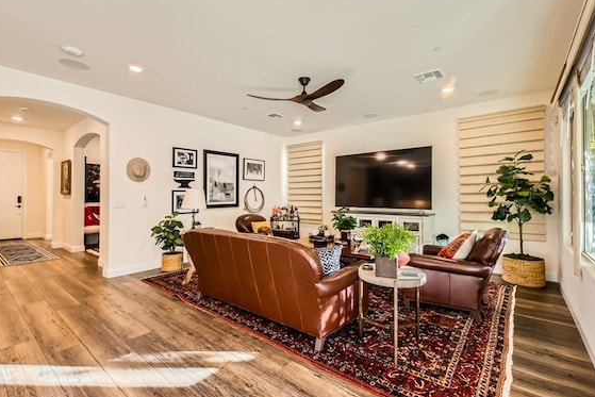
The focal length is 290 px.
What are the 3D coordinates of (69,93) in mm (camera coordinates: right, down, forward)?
(-3061, -1420, 3891)

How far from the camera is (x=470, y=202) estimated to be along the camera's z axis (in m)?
4.56

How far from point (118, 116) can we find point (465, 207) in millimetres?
5609

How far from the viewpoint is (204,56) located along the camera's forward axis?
3092mm

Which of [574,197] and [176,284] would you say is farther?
[176,284]

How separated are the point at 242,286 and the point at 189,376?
34.9 inches

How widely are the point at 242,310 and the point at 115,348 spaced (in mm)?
1144

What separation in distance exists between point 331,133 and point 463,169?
2.76 m

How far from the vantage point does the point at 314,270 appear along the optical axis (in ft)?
6.89

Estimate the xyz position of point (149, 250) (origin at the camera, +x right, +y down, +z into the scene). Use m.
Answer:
(-2.45, 0.86, 4.80)

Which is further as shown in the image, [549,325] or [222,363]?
[549,325]

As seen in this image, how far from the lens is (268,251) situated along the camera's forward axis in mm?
2305

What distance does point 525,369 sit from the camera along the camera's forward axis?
6.62 ft

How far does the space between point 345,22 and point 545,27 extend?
1744 mm

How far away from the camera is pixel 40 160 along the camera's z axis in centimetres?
799

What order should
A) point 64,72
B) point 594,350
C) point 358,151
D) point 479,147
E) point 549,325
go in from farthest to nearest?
point 358,151, point 479,147, point 64,72, point 549,325, point 594,350

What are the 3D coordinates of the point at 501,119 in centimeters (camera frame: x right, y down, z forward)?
(309, -119, 430)

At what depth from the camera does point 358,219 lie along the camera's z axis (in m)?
5.54

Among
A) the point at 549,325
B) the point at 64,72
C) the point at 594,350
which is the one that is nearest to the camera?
the point at 594,350

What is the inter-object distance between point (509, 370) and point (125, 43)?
4.25 meters

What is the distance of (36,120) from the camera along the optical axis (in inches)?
226

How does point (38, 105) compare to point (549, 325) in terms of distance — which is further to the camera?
point (38, 105)

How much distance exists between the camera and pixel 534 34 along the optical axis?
2583 mm
